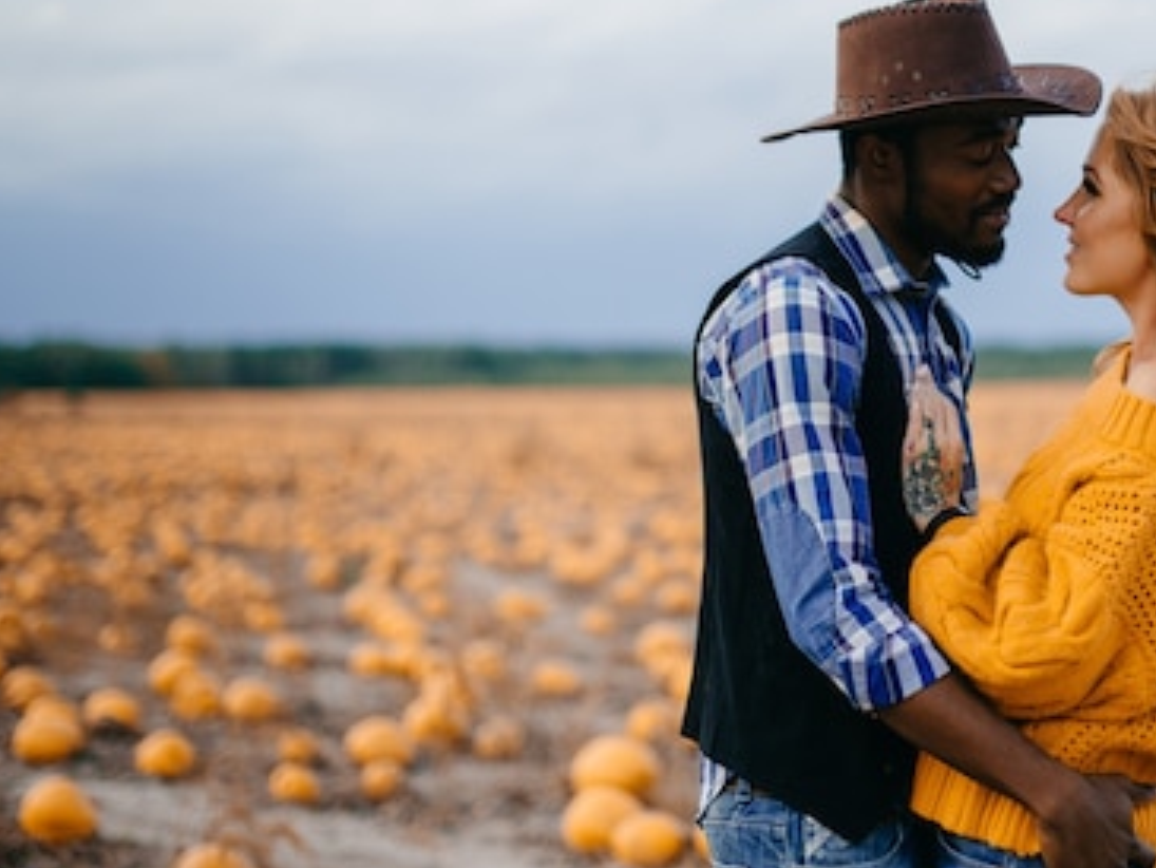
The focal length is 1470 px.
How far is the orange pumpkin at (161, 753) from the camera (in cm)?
749.2
